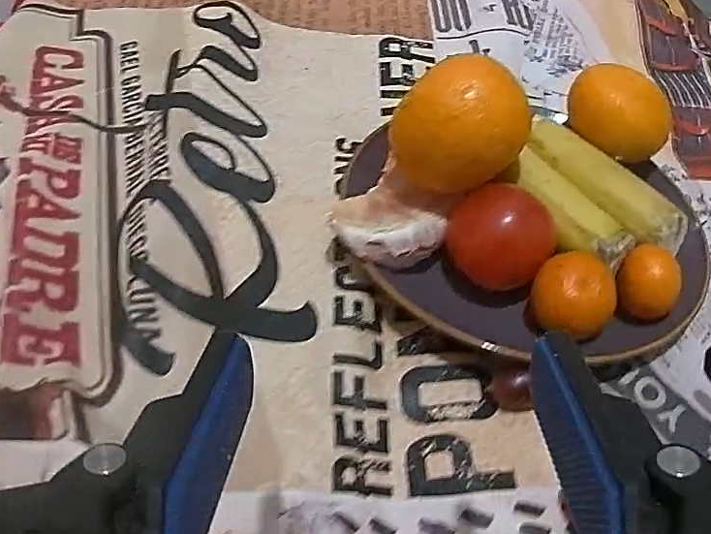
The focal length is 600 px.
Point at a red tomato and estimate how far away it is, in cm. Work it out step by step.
Position in the image: (498, 235)
Edge pixels: (466, 279), (532, 195)
Apparent size = sqrt((532 - 466)**2 + (279 - 195)**2) = 107 px
Physical size ~ 4.6 cm
Depth = focal length * physical size / apparent size = 600 * 4.6 / 107 = 25.8 cm
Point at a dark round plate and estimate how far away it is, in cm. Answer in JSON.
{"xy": [693, 255], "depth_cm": 28.4}
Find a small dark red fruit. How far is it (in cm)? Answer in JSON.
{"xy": [510, 390], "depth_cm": 22.7}
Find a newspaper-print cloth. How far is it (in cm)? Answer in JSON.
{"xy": [54, 245], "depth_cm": 25.1}
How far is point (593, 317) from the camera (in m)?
0.230
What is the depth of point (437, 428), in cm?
22.3
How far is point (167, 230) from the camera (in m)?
0.272
